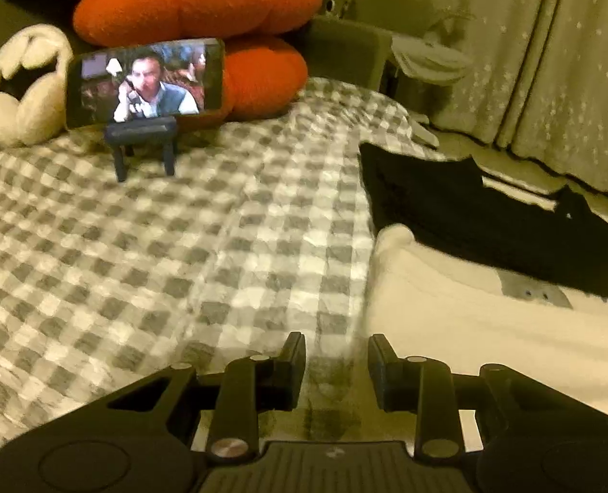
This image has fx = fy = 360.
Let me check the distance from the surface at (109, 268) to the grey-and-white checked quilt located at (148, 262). 3.2 centimeters.
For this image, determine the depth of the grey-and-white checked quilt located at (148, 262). 25.0 centimeters.
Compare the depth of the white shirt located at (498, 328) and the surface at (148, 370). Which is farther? The white shirt located at (498, 328).
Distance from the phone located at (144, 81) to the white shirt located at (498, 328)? 37.2 centimeters.
